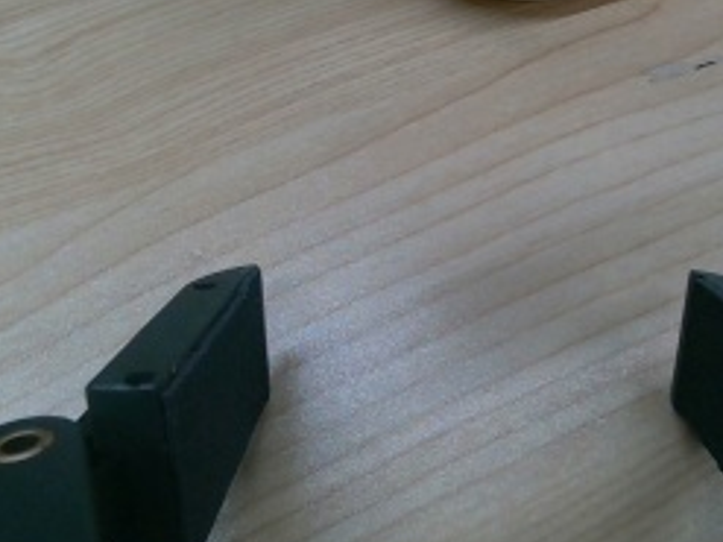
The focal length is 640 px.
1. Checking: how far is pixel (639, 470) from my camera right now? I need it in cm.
9.9
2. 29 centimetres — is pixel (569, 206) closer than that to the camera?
Yep.
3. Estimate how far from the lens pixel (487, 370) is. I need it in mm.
109
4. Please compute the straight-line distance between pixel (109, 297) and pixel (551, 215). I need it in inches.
3.3
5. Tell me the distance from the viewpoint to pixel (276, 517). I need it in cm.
10.0
